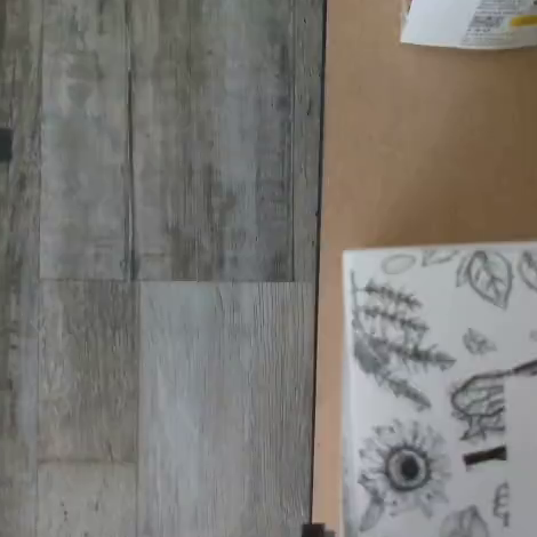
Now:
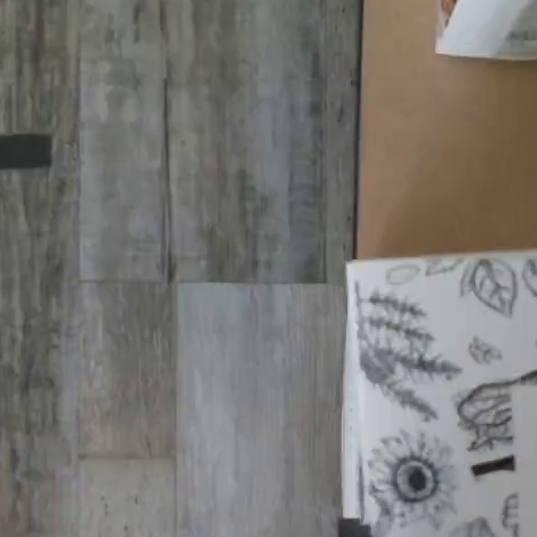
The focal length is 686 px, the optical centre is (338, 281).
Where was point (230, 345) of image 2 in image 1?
[195, 345]
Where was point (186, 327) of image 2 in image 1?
[150, 326]
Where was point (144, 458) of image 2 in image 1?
[105, 462]
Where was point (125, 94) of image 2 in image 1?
[88, 87]
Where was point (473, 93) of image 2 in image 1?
[439, 83]
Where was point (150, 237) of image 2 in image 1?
[112, 233]
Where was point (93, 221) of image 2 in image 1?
[53, 216]
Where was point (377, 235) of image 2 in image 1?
[341, 229]
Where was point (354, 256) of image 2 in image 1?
[321, 253]
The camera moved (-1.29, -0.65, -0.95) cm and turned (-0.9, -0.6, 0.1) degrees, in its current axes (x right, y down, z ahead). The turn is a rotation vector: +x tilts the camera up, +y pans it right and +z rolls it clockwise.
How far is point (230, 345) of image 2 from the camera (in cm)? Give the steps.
Same point in image 1: (195, 345)
Lens distortion: small
With the camera's turn undone = (195, 345) rotated by (0.9, 0.6, -0.1) degrees = (203, 334)
Shift in x = 203 - 230 = -27 px
Pixels from centre = 203 - 338 = -135 px
Depth = (focal length · move right - pixels from centre · move ahead) / shift = (686 · (-1.29) - (-135) · (-0.95)) / (-27) = (-884.94 - 128.25) / (-27) = -1013.19 / (-27) = 37.5 cm
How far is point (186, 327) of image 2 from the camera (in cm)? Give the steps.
Same point in image 1: (150, 326)
Lens distortion: small
With the camera's turn undone = (150, 326) rotated by (0.9, 0.6, -0.1) degrees = (158, 315)
Shift in x = 158 - 186 = -28 px
Pixels from centre = 158 - 338 = -180 px
Depth = (focal length · move right - pixels from centre · move ahead) / shift = (686 · (-1.29) - (-180) · (-0.95)) / (-28) = (-884.94 - 171) / (-28) = -1055.94 / (-28) = 37.7 cm
